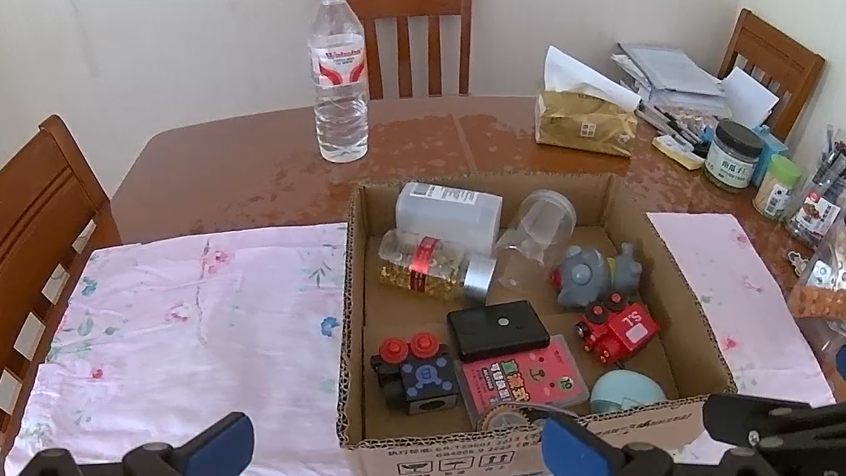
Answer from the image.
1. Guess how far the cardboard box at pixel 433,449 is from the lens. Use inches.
Close to 9.6 inches.
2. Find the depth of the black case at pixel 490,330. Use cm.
33.7 centimetres, roughly.
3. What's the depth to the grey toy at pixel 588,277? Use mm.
347 millimetres or so.
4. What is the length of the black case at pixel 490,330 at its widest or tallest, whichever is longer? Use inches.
Estimated 2.7 inches.
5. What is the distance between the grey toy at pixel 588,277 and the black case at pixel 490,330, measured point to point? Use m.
I get 0.092 metres.
